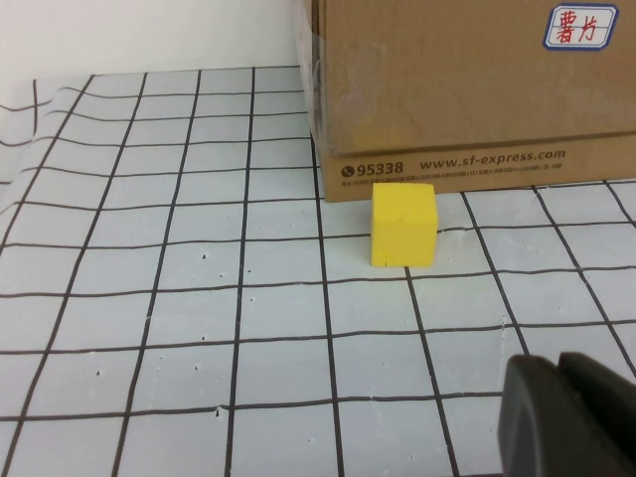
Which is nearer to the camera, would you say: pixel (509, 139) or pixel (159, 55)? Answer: pixel (509, 139)
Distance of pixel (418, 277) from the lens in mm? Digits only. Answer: 350
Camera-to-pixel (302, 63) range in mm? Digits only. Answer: 454
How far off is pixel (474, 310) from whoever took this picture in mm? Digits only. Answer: 329
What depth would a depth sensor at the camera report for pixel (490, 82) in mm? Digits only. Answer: 349
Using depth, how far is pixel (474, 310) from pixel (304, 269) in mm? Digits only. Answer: 100
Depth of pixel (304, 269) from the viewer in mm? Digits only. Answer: 359
